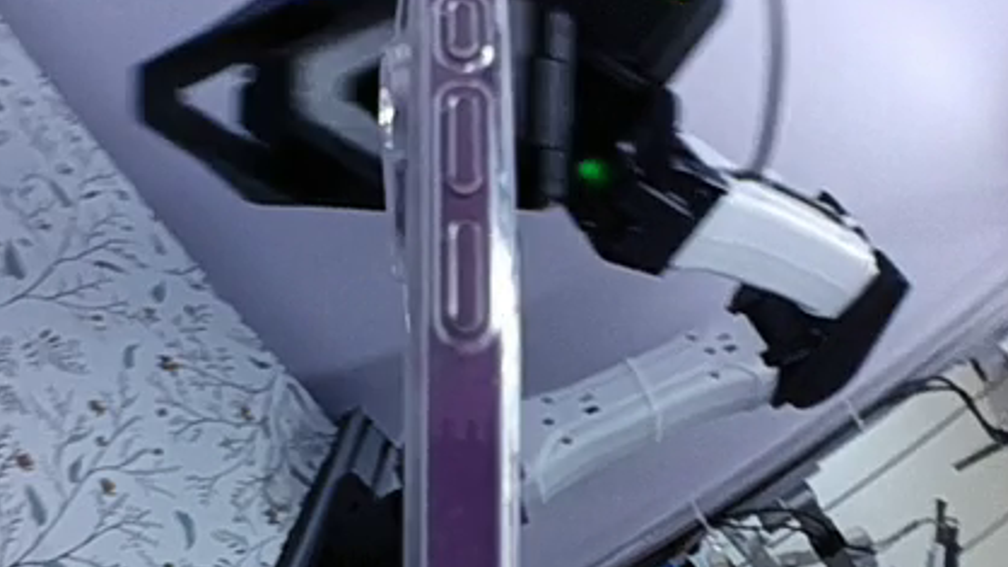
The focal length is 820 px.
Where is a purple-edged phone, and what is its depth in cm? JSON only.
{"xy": [449, 121], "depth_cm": 8.1}
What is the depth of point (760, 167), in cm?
68.1
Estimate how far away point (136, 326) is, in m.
0.549
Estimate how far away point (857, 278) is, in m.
0.468
